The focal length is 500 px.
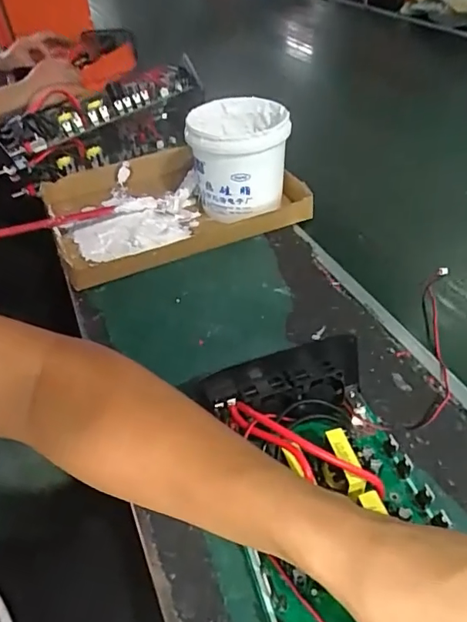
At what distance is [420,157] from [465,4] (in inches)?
17.44

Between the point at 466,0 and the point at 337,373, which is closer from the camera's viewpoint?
the point at 337,373

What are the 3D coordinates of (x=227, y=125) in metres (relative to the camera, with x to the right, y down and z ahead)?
(-0.008, -0.243, 0.653)

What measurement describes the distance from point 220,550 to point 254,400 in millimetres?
104

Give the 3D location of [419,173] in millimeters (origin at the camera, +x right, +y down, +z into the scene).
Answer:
(498, -368, 1338)

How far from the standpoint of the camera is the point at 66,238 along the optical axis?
25.13 inches

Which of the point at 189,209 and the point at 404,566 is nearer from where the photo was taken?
the point at 404,566

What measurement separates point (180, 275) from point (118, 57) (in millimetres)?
730

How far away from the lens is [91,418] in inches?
11.88

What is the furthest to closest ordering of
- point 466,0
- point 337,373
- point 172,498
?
1. point 466,0
2. point 337,373
3. point 172,498

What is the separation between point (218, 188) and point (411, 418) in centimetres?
35.3

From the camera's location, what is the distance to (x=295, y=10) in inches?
56.69

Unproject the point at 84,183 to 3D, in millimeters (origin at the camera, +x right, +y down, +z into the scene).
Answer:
(-216, -185, 724)

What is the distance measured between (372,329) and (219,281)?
0.585 ft

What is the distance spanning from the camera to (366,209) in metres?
1.64

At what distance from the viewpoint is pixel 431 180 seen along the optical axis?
1386 mm

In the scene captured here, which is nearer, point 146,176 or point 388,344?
point 388,344

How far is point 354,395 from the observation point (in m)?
0.40

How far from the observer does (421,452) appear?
0.38 m

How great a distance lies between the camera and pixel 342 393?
0.39 metres

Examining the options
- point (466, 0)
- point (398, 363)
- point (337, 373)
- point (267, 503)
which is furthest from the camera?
point (466, 0)

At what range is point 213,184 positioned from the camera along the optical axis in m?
0.61

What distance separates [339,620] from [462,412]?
0.646ft
